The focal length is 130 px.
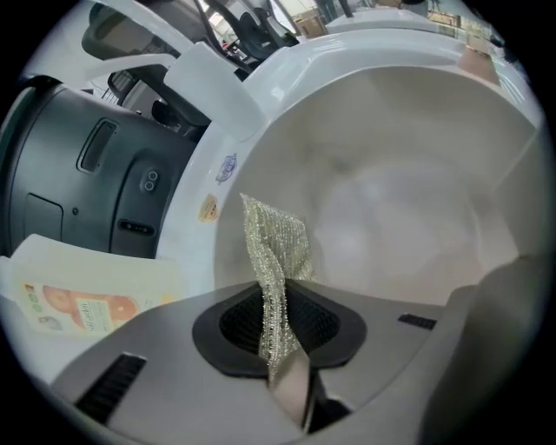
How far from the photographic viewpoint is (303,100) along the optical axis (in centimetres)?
10.9

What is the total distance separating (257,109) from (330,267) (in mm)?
200

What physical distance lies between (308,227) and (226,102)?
0.548 feet

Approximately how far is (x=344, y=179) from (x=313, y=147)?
0.05 metres

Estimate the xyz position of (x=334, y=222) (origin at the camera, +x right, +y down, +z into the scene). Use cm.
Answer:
(6.8, 0.4, 14.7)

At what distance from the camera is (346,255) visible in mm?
134

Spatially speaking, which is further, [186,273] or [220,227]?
[186,273]

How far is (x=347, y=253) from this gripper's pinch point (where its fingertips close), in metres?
0.08

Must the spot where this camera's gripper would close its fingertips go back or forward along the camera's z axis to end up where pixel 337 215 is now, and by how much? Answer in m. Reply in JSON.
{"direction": "forward", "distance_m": 0.037}

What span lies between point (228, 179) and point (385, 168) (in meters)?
0.18

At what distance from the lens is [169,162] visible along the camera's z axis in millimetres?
262

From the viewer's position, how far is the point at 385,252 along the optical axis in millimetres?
116

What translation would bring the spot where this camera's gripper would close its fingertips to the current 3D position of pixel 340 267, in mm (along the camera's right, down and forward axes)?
(65, 2, 25)

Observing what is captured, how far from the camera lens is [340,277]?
0.13m

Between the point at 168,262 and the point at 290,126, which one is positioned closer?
the point at 290,126

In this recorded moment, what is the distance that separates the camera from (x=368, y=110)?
9.9 cm

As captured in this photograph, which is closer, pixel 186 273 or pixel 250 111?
pixel 250 111

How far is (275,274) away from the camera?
97 mm

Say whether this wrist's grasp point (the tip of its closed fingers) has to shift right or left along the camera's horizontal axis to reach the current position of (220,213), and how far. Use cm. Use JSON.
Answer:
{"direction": "left", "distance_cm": 6.6}

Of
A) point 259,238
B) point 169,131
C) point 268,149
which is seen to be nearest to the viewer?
point 259,238

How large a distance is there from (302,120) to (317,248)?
0.15 meters

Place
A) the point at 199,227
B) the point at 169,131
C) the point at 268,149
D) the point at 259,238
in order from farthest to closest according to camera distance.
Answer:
the point at 169,131 → the point at 199,227 → the point at 268,149 → the point at 259,238

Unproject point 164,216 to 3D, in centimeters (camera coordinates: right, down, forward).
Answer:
(-28.0, -0.5, 26.9)

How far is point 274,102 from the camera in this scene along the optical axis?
0.458 ft

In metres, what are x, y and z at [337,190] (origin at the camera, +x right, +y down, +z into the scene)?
(0.074, -0.034, 0.150)

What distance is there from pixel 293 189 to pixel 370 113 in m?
0.12

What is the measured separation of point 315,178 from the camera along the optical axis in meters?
0.15
